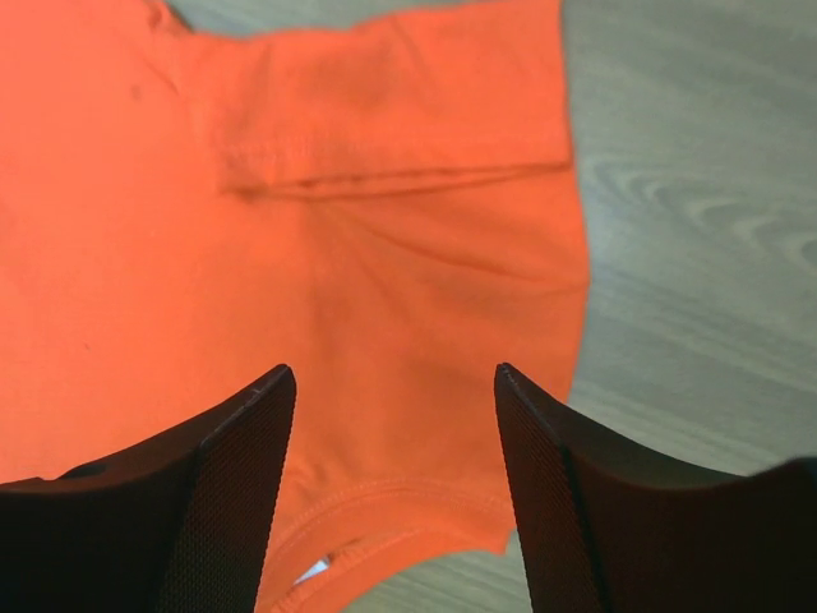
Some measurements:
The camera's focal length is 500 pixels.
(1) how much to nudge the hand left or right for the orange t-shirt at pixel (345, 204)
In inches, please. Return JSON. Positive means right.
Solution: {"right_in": -0.9}
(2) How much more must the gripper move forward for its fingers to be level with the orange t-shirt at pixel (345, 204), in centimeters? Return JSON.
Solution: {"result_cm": 10.3}
